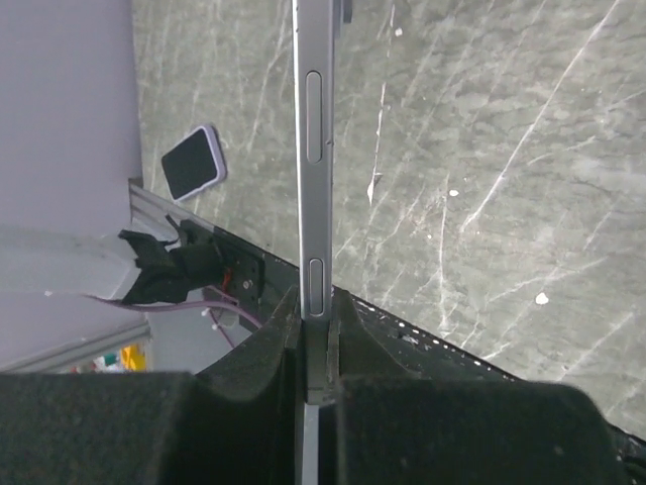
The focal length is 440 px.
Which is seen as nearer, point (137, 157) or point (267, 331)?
point (267, 331)

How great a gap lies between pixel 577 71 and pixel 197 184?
0.491m

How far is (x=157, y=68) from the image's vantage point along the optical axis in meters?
0.657

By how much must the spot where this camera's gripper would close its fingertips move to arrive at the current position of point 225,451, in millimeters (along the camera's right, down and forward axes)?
(-10, 3, -105)

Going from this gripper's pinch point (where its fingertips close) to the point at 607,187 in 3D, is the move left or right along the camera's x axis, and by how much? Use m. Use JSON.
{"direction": "right", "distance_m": 0.187}

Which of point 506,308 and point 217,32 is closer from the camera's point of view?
point 506,308

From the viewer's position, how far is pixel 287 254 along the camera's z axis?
1.740 ft

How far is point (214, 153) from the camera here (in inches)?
22.86

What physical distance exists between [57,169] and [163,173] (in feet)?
0.553

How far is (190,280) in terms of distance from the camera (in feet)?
1.883

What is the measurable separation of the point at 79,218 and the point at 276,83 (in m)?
0.482

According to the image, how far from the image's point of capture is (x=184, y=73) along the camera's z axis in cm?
61.2

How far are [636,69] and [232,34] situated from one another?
0.422 metres

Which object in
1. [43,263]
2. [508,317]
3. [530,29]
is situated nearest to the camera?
[530,29]

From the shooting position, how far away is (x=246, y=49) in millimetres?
505

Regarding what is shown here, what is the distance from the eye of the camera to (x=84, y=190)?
754mm

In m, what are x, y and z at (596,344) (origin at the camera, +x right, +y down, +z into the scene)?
(0.194, 0.072, 0.303)

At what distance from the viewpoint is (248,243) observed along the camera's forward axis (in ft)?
1.917

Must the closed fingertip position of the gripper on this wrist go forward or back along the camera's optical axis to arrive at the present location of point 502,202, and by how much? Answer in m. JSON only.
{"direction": "forward", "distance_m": 0.180}

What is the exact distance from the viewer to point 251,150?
0.538 meters

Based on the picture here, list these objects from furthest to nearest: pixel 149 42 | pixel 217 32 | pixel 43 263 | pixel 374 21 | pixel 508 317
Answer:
pixel 149 42
pixel 217 32
pixel 43 263
pixel 374 21
pixel 508 317

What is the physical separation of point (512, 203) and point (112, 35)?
683 millimetres

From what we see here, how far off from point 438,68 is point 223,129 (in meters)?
0.317

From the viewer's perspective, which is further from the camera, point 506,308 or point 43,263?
point 43,263

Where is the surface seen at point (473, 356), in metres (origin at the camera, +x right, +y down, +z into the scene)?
(0.132, 0.099, 0.376)

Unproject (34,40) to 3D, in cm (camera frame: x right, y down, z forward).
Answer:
(-41.7, -29.1, 64.1)

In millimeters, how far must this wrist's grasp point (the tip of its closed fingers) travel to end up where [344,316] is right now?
39
